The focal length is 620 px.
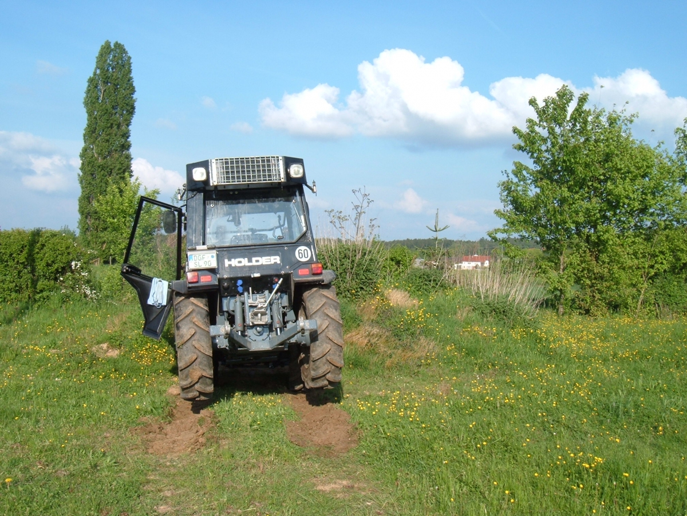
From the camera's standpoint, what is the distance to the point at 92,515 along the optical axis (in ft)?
14.9

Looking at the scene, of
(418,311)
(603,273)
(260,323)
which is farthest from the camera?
(603,273)

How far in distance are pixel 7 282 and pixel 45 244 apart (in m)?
1.11

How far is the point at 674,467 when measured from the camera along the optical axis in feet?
16.9

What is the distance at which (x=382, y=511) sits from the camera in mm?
4797

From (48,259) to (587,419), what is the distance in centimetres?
1117

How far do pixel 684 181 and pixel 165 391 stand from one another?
17.2 meters

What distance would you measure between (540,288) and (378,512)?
1237cm

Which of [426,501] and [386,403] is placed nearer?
[426,501]

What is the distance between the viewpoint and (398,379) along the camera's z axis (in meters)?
9.32

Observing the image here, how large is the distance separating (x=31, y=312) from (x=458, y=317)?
858 cm

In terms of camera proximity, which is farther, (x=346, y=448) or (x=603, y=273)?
(x=603, y=273)

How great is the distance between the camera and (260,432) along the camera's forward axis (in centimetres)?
659

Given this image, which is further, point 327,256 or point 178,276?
point 327,256

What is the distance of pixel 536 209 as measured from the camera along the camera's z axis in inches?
711

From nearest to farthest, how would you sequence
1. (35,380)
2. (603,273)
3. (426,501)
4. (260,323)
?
(426,501) < (260,323) < (35,380) < (603,273)

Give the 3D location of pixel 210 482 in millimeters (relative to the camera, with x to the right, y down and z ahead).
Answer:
(-1119, 1884, 5238)

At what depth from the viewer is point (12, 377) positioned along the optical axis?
8.67 metres

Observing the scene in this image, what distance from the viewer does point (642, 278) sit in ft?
55.4

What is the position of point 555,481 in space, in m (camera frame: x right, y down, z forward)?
(1.70, 1.79, 5.00)

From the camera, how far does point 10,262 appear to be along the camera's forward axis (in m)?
13.0

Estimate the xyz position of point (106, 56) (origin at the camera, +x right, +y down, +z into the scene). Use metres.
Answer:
(-14.18, -12.06, 37.34)

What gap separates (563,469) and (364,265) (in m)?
7.88
